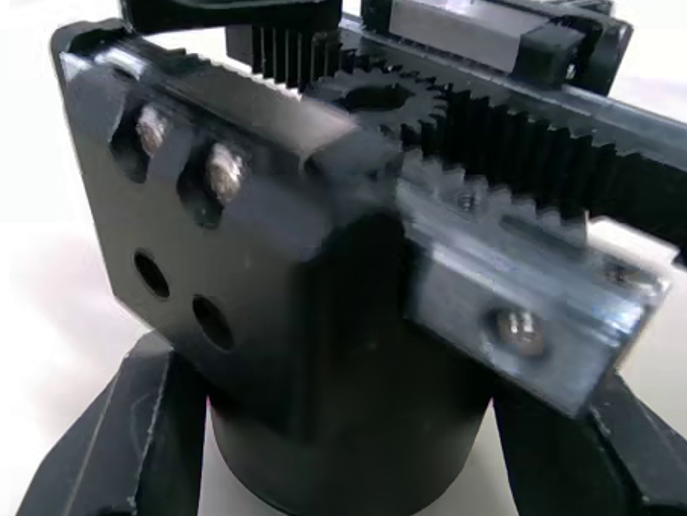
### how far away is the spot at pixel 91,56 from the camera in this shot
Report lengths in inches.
about 2.6 in

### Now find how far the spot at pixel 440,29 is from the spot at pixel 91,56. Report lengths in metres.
about 0.042 m

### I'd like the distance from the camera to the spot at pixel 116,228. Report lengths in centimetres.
about 6.8 cm

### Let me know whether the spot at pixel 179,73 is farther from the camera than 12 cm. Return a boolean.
false

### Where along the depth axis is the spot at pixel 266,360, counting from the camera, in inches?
about 2.4 in

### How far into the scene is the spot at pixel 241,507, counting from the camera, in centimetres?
about 9.3 cm

